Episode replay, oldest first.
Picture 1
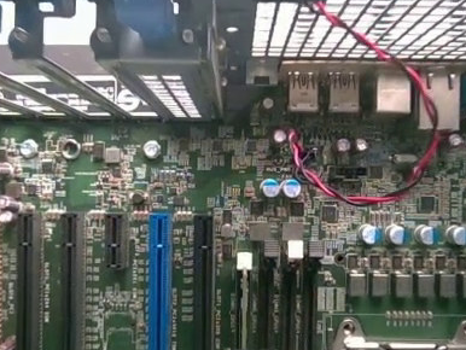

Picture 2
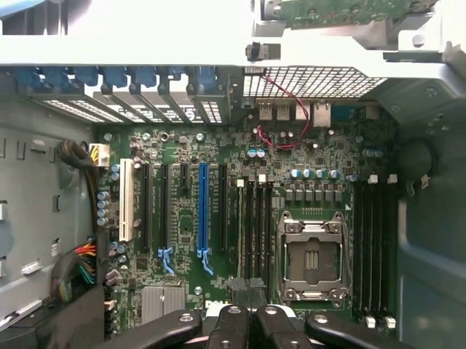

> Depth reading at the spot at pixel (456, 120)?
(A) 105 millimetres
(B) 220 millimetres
(B) 220 millimetres
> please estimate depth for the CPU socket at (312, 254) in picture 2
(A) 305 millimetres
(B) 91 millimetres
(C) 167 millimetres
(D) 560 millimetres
(A) 305 millimetres
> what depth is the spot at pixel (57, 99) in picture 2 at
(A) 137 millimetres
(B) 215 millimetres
(B) 215 millimetres
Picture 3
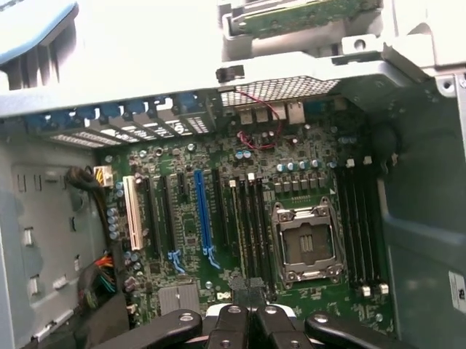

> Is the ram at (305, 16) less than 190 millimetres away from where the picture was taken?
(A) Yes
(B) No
(B) No
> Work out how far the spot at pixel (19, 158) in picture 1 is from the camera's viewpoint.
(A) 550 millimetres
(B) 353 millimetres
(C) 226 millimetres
(C) 226 millimetres
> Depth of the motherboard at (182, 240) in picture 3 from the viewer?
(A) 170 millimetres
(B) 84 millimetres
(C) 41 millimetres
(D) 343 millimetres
(D) 343 millimetres
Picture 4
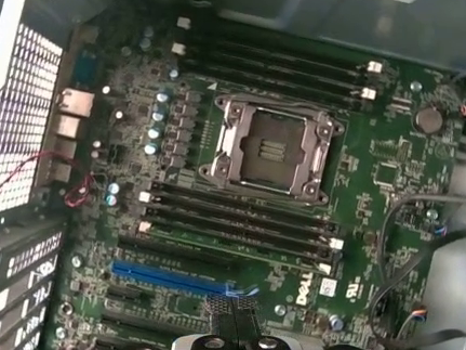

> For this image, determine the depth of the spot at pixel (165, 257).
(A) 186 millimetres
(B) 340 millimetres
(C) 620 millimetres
(B) 340 millimetres
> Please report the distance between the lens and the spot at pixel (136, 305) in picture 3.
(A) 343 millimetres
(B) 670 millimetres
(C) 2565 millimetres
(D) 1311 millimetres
(A) 343 millimetres
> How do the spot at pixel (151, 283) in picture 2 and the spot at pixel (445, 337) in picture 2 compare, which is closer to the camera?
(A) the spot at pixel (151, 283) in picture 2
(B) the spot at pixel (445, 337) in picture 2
(B) the spot at pixel (445, 337) in picture 2
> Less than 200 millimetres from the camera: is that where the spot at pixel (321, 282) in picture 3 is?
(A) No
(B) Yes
(A) No
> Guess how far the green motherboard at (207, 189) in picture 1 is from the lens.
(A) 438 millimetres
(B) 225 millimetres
(B) 225 millimetres
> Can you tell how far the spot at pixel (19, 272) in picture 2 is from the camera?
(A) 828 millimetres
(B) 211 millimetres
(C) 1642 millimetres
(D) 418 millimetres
(B) 211 millimetres
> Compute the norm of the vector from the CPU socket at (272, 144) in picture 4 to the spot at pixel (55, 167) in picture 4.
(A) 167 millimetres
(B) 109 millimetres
(A) 167 millimetres
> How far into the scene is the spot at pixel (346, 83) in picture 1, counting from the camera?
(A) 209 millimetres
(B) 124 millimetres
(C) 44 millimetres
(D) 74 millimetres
(A) 209 millimetres
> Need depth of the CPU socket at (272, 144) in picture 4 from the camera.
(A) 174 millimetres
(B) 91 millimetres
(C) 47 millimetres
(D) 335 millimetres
(D) 335 millimetres
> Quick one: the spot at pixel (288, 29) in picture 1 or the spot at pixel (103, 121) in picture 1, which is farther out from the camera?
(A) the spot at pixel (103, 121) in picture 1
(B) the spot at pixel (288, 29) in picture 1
(A) the spot at pixel (103, 121) in picture 1
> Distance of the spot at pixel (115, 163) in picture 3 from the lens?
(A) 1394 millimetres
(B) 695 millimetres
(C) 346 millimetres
(C) 346 millimetres
